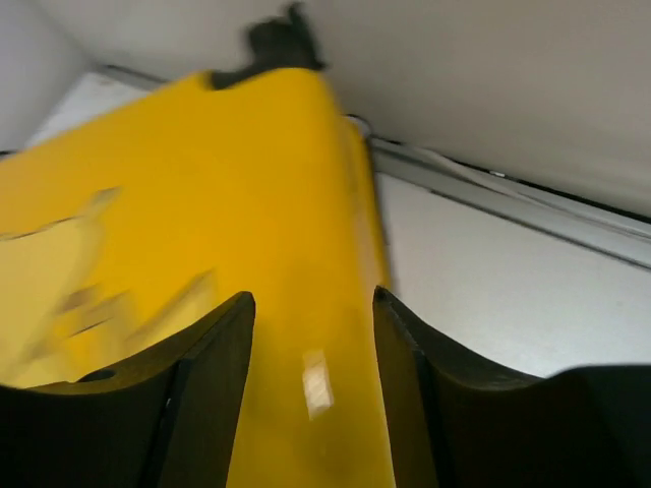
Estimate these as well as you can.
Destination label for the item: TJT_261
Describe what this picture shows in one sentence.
A blurry close-up shows a large yellow object with a black piece on top, seen between two black gripper fingers against a whitish surface and wall.
Measure the straight-line distance from the point at column 182, row 184 to the spot at column 129, row 52.
Roughly 464 mm in a straight line.
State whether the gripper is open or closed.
It is open.
What's the depth of the point at column 182, row 184 in this frame?
Roughly 220 mm from the viewpoint.
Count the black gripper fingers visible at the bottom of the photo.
There are two black gripper fingers.
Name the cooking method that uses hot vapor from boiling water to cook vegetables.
Steaming
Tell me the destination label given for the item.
The destination label is TJT_261.
